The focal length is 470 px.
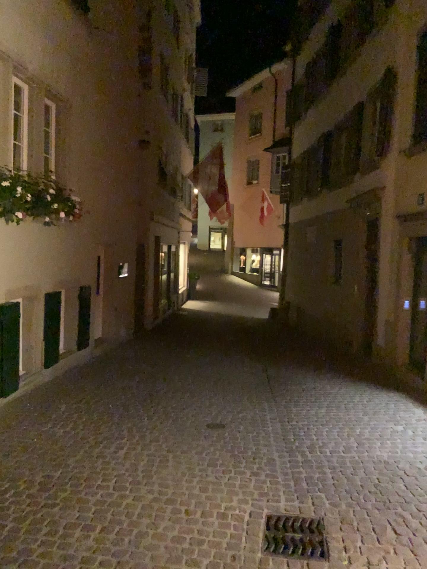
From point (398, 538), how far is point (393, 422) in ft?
6.99

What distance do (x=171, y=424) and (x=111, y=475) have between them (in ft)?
4.04

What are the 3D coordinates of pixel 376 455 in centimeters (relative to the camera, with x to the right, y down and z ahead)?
(143, 156, 414)

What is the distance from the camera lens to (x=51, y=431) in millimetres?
4480

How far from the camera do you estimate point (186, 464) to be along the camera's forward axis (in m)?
3.88

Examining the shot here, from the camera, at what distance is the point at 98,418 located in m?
4.90

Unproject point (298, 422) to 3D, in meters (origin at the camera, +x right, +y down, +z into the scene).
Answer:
(0.90, 1.51, 4.96)

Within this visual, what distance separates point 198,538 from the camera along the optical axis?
2.89 metres

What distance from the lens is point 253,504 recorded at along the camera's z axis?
131 inches

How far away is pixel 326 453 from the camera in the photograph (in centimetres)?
419

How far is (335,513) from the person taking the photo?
10.6 ft

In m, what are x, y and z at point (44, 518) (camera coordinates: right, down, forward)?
(-1.06, 1.51, 2.97)

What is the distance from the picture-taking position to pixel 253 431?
4.70m

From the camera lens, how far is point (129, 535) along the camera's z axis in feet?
9.37
